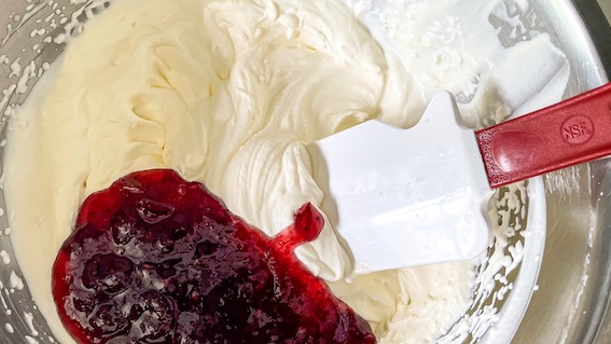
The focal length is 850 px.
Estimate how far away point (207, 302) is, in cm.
36.7
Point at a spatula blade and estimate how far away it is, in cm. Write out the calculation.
Location: (405, 189)
Edge pixels: (315, 176), (487, 202)
Apparent size = sqrt((487 - 315)^2 + (202 - 176)^2) = 174 px
True size ≈ 7.3 cm
Distance from the camera = focal length * true size / apparent size = 850 * 7.3 / 174 = 35.7 cm
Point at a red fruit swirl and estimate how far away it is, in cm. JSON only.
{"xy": [198, 302], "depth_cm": 36.7}
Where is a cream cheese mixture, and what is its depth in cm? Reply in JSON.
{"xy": [248, 138], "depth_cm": 39.7}
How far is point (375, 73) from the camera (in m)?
0.395
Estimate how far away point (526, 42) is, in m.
0.348
